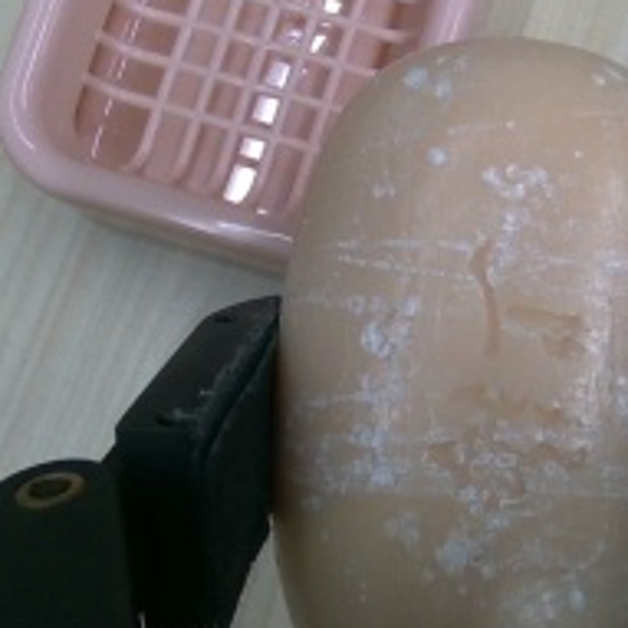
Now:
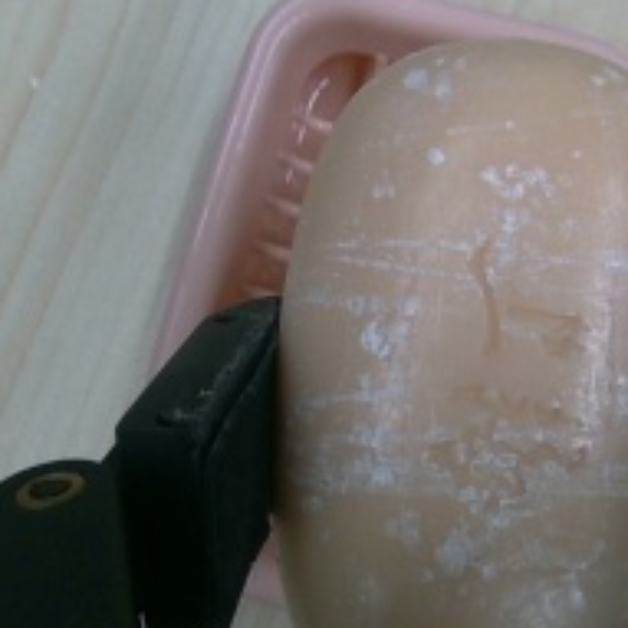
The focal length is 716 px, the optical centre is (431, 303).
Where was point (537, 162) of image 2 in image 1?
moved
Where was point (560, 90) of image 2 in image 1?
moved
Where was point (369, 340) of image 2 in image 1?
moved
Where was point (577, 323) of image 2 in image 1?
moved
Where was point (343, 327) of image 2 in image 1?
moved
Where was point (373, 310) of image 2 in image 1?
moved
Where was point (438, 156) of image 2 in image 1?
moved
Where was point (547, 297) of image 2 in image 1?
moved
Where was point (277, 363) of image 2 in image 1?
on the gripper
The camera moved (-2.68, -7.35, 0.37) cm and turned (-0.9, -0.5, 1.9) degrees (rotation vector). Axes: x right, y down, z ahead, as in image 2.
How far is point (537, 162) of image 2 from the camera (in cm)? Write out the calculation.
Match in image 1: it moved, so can't triangulate
Depth by eye ≈ 8.0 cm
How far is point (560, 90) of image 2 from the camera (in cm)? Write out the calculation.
Match in image 1: it moved, so can't triangulate
Depth by eye ≈ 8.4 cm
